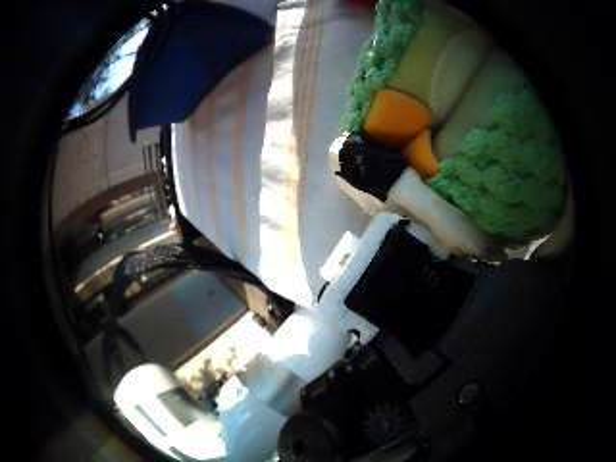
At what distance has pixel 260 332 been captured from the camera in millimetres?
2524

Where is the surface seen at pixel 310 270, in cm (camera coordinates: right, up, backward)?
(0.3, -3.5, -11.6)

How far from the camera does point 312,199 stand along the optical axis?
0.301 feet

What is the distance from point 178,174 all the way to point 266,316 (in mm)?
2956

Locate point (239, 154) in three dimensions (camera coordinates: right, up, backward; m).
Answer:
(-0.059, 0.064, -0.114)

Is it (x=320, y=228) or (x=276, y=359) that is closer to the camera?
(x=320, y=228)

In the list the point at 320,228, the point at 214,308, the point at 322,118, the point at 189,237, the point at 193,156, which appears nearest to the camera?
the point at 322,118

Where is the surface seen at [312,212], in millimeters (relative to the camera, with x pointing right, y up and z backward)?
(4, 10, -95)

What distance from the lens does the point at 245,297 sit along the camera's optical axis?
2723mm

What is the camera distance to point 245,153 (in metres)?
0.109

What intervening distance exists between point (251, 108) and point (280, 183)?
2.67 inches

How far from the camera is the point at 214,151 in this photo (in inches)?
5.28

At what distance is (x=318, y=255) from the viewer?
10.5 centimetres

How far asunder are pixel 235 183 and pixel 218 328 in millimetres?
3570

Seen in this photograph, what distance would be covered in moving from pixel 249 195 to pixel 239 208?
2.5 cm

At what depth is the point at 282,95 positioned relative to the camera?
0.074m

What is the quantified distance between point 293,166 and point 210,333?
11.910 ft

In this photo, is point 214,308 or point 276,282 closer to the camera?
point 276,282

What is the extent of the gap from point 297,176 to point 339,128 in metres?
0.039

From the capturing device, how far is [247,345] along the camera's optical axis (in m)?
2.239

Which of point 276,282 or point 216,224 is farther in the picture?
point 216,224

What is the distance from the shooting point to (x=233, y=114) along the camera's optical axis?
0.101 m

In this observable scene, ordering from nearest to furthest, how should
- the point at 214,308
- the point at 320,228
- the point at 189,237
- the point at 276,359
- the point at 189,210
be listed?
the point at 320,228 < the point at 276,359 < the point at 189,210 < the point at 189,237 < the point at 214,308
